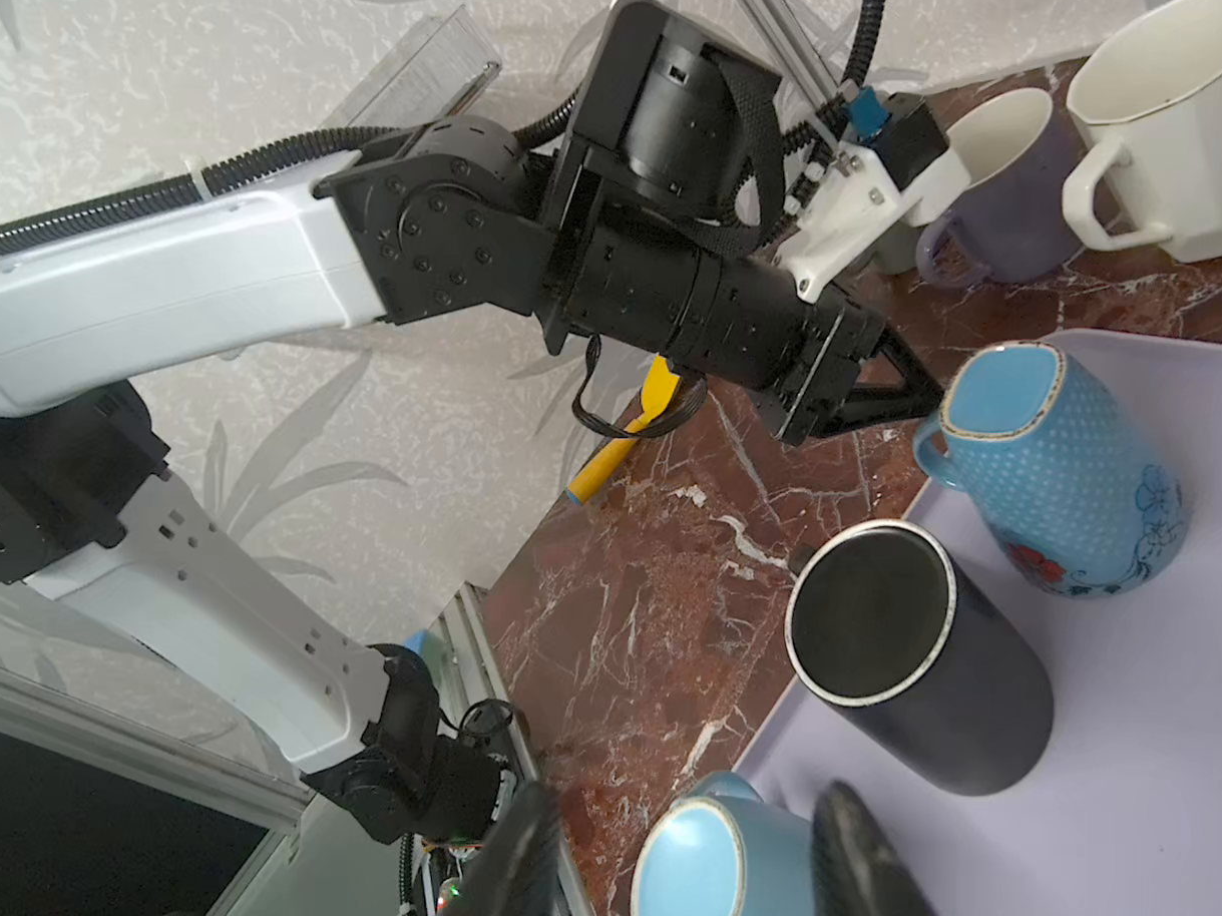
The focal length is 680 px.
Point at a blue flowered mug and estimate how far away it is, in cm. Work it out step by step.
Location: (1071, 487)
Opposite edges: (960, 372), (1154, 575)
Apparent size = √((1154 - 960)² + (575 - 372)²) = 281 px
Actual size ≈ 12.1 cm
Distance = focal length × actual size / apparent size = 680 × 12.1 / 281 = 29.3 cm
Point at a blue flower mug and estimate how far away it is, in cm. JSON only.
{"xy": [723, 876], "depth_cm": 25.0}
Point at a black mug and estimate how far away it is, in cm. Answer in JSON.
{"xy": [903, 646], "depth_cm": 26.5}
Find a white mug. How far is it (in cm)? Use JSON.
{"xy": [1151, 78], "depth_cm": 36.8}
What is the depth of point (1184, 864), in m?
0.25
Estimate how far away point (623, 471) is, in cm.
70.6
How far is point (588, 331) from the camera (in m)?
0.31
